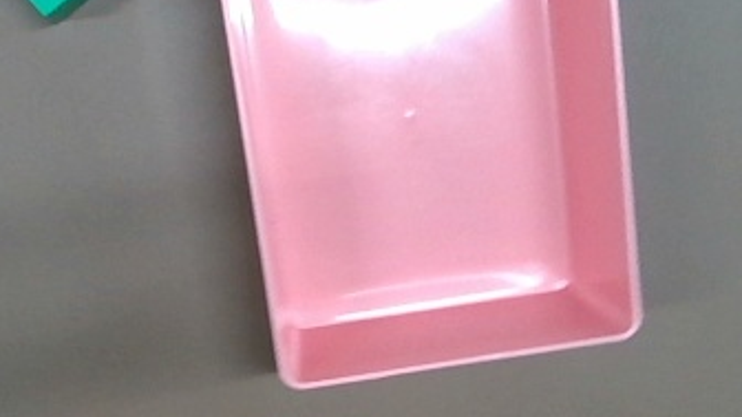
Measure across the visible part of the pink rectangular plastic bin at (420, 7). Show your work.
Real size ≈ 25.5 cm
Edge pixels: (245, 139), (620, 81)
Apparent size = √((620 − 245)² + (139 − 81)²) = 379 px
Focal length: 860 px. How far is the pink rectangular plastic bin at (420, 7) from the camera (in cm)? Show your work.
Depth = focal length × real size ÷ apparent size = 860 × 25.5 ÷ 379 = 57.9 cm
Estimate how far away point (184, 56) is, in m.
0.620
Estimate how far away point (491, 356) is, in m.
0.576
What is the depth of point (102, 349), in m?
0.665
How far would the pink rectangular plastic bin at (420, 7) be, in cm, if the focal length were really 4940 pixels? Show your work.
Depth = focal length × real size ÷ apparent size = 4940 × 25.5 ÷ 379 = 332.4 cm
